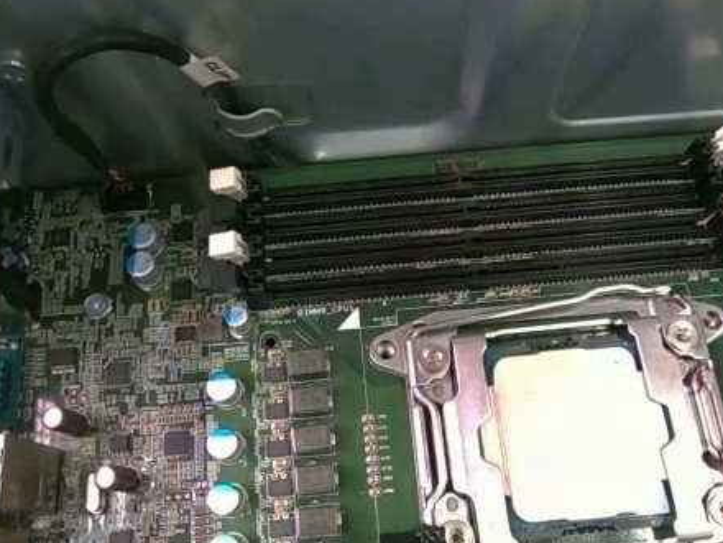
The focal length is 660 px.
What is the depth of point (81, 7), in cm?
14.2
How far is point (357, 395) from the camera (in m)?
0.180
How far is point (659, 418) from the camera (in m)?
0.170
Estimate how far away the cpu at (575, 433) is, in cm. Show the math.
Real span ≈ 4.4 cm
Endpoints: (570, 347), (581, 518)
Span in pixels = √((581 − 570)² + (518 − 347)²) = 171 px
Distance = focal length × real span / span in pixels = 660 × 4.4 / 171 = 17.0 cm
